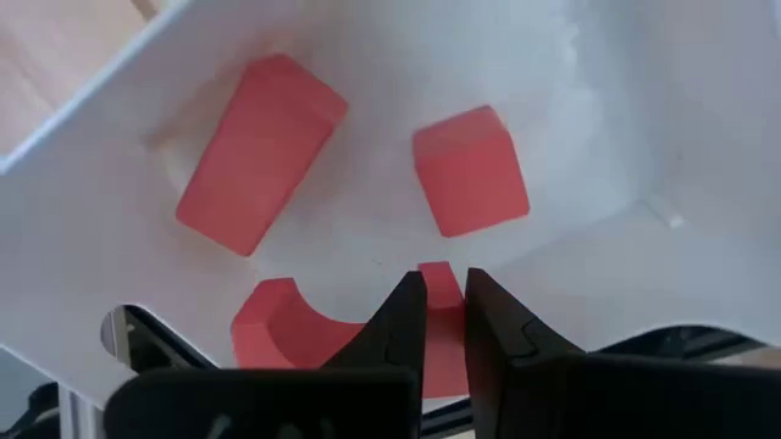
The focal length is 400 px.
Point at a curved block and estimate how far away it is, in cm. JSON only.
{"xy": [441, 273], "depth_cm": 10.4}
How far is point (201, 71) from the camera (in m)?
0.137
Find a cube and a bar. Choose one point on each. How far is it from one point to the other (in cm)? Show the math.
Cube: pixel (470, 172), depth ≈ 12.5 cm
Bar: pixel (256, 154), depth ≈ 12.6 cm
Offset across the image ≈ 6.8 cm
Depth offset = 12.6 - 12.5 = 0.1 cm
Total distance = √(offset across the image² + depth offset²) = √(6.8² + 0.1²) = 6.8 cm
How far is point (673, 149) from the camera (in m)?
0.145
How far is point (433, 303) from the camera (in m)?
0.091
